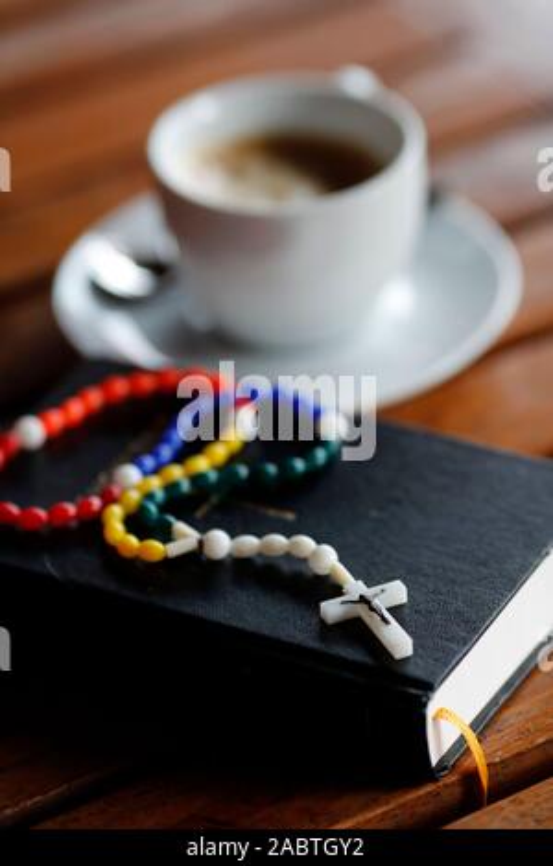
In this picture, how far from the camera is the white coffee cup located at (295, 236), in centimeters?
65 centimeters.

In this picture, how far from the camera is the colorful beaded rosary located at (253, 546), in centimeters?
57 centimeters.

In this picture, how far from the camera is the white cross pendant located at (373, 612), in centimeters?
54 centimeters.

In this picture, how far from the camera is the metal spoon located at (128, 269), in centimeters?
71 centimeters.

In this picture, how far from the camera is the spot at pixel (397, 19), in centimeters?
84 centimeters.

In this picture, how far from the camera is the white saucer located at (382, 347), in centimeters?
67 centimeters.

